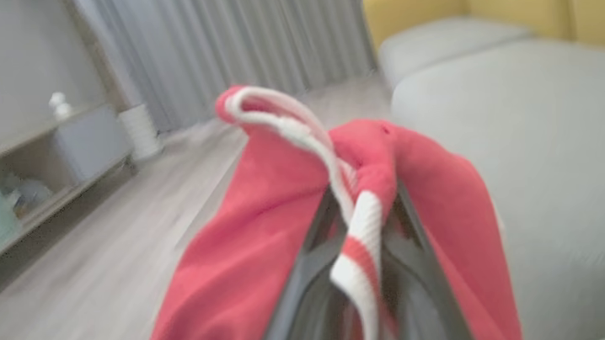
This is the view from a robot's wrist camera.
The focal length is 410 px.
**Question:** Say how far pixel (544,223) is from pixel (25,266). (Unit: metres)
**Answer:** 2.2 m

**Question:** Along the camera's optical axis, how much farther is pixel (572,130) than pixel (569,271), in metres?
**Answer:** 0.2 m

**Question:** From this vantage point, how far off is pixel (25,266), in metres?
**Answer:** 2.0 m

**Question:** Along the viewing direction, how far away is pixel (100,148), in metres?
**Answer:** 2.6 m

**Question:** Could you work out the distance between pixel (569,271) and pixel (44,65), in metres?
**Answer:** 3.2 m

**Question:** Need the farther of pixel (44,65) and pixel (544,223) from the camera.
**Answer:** Pixel (44,65)

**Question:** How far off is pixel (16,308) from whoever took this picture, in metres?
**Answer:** 1.7 m

